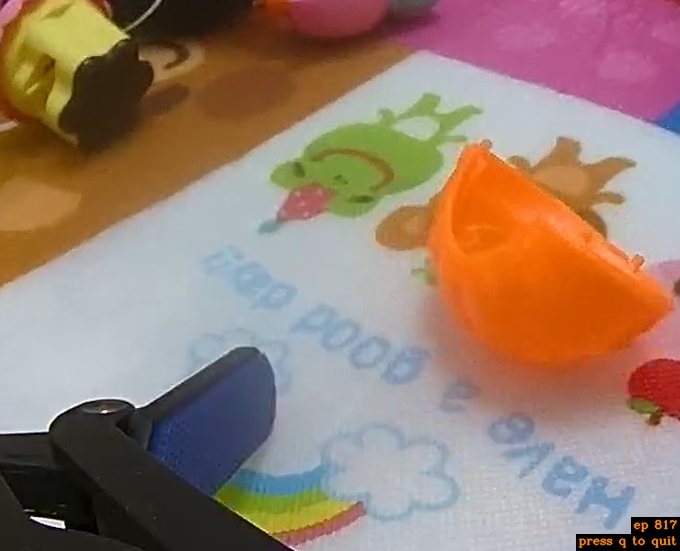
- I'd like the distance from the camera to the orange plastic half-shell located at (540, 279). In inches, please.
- 5.0 in
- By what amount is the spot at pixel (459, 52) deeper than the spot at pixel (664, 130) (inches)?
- 2.3 in
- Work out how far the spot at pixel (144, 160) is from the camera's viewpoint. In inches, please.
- 9.9 in
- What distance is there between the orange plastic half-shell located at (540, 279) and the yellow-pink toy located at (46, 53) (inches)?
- 7.4 in
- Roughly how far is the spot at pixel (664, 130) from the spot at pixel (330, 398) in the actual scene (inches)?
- 5.2 in
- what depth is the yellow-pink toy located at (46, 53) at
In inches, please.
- 9.5 in
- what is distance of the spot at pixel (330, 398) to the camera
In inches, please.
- 6.3 in
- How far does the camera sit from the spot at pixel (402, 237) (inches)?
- 7.9 in
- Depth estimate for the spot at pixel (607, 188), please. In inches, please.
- 7.9 in
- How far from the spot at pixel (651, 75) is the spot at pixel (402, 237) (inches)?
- 4.6 in
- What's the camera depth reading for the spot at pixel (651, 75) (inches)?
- 9.7 in
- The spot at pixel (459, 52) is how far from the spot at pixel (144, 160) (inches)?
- 4.7 in
